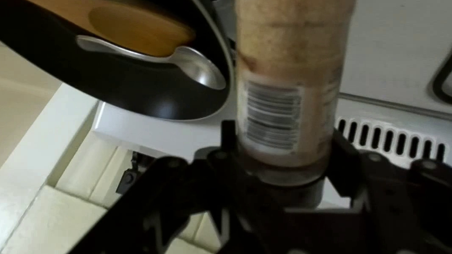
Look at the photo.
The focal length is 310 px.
Input: Width across the barcode label located at (270, 116), please.
Output: 25 mm
Input: Which has the larger distance to the camera, the black frying pan located at (148, 88) or the wooden spoon located at (120, 17)?
Output: the black frying pan
